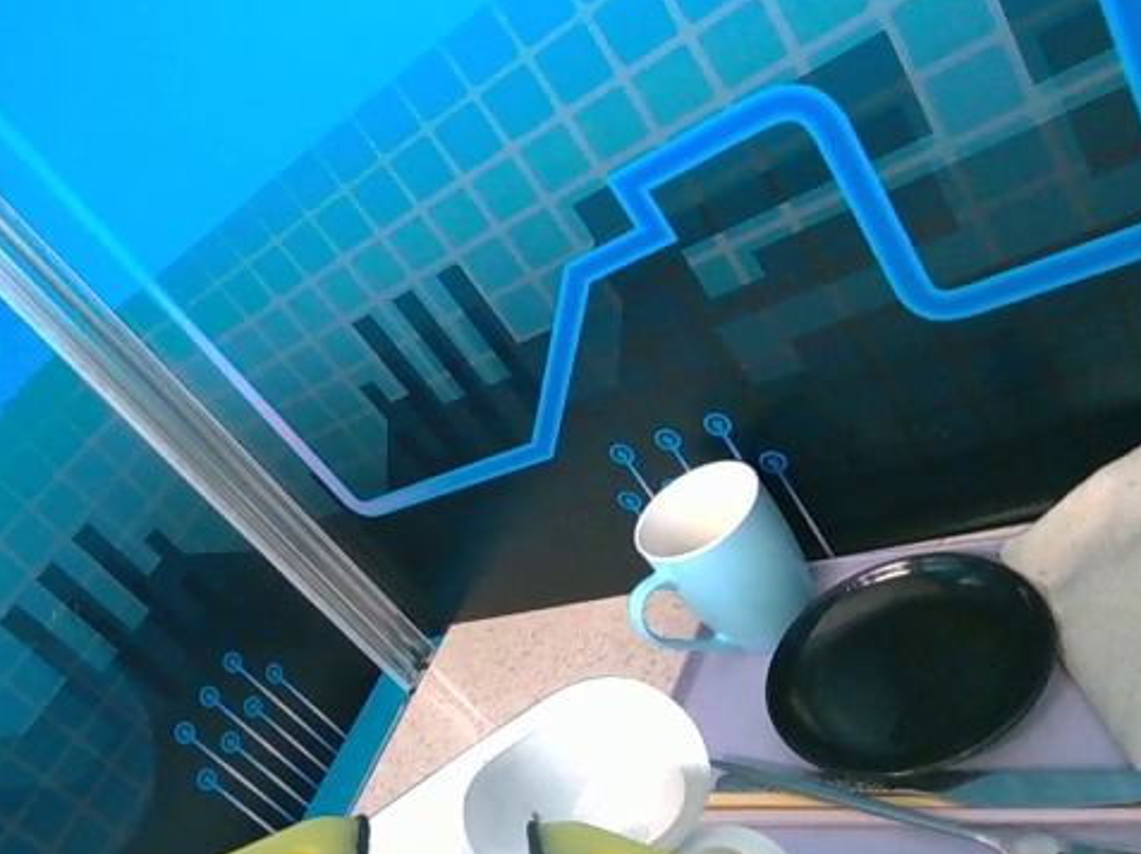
(1) Let me know the depth of the pale mug at x=714, y=537. [inches] Tell me briefly.
Solution: 23.2in from the camera.
(2) Can I get the width of the black plate at x=917, y=663 (inches)? Tell me briefly.
Solution: Just about 5.7in.
(3) From this photo, how wide is the pale mug at x=714, y=537 (inches)? Tell me briefly.
Solution: Something like 3.9in.
(4) From the camera, how far is the black plate at x=917, y=663 (inches)? Answer in a sentence.
Solution: That's 19.7in.
(5) What's the straight distance from the black plate at x=917, y=663 over to the cloth at x=1113, y=556 (inches)? Tell me briefly.
Solution: ~4.1in
